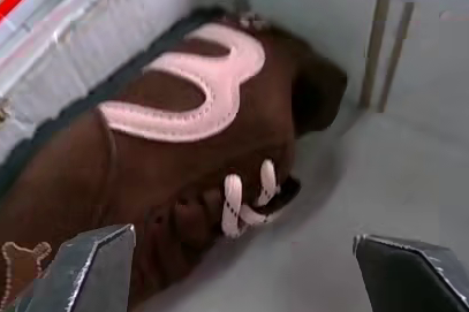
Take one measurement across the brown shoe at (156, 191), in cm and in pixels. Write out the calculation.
Real span ≈ 6.8 cm
Opposite edges: (95, 108), (202, 255)
Span in pixels = √((202 − 95)² + (255 − 108)²) = 182 px
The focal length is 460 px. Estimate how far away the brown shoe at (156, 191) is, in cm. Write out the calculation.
Distance = focal length × real span ÷ span in pixels = 460 × 6.8 ÷ 182 = 17.2 cm
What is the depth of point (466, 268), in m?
0.073
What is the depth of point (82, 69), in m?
0.187
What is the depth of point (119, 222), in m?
0.160
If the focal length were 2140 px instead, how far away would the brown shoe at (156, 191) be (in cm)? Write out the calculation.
Distance = focal length × real span ÷ span in pixels = 2140 × 6.8 ÷ 182 = 80.0 cm
